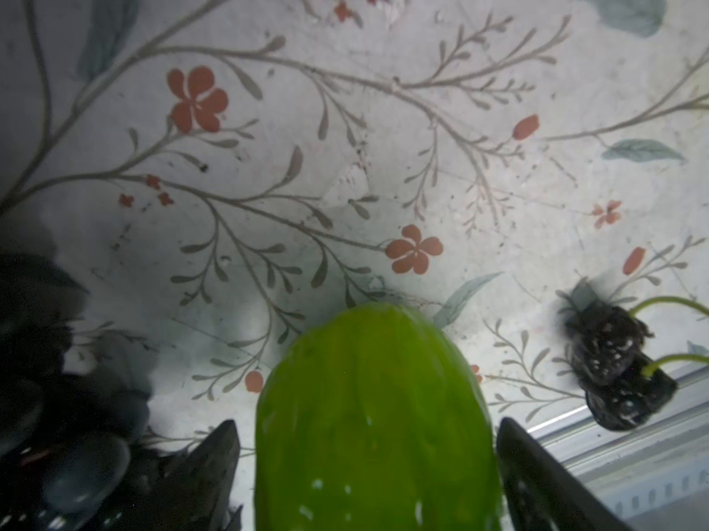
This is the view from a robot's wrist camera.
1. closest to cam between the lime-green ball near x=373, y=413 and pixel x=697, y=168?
The lime-green ball near x=373, y=413.
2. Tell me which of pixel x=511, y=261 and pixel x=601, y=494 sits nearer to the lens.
Pixel x=511, y=261.
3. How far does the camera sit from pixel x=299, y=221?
9.5 cm.
